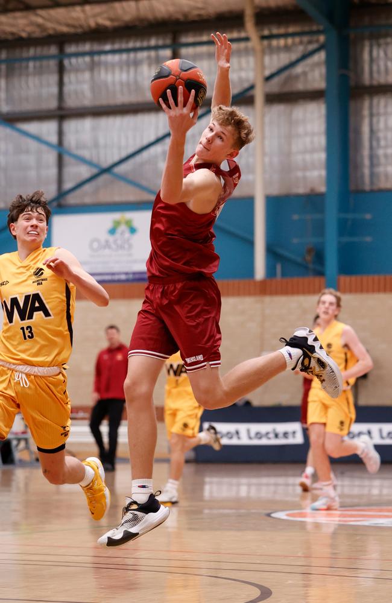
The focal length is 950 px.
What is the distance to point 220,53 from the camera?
20.4 feet

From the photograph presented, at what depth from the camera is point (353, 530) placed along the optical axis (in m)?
7.21

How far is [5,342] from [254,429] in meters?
11.0

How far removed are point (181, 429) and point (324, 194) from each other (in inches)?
442

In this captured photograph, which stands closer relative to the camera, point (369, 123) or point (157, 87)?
point (157, 87)

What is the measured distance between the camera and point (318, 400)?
9359 millimetres

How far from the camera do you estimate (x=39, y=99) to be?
878 inches

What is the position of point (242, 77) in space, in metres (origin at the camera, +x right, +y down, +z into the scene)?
(1.01, -4.92, 20.77)

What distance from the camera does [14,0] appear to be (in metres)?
21.1

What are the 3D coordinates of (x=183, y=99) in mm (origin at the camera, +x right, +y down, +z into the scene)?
(-66, -1035, 4836)

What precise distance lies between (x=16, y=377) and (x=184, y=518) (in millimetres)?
2910

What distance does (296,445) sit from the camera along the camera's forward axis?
16.4 metres

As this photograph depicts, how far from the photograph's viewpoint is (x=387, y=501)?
32.1ft

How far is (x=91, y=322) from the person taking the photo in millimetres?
21141

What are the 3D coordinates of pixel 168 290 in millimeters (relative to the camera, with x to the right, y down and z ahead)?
(-159, -65, 5480)

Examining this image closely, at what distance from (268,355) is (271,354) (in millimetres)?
57

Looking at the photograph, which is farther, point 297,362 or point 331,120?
point 331,120

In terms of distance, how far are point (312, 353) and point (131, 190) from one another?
52.5 ft

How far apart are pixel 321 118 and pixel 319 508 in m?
12.7

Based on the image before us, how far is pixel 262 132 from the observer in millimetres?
19406

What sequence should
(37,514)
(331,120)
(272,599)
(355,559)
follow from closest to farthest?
(272,599) < (355,559) < (37,514) < (331,120)

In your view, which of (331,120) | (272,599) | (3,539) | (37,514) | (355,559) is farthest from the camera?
(331,120)

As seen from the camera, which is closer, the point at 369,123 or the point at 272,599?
the point at 272,599
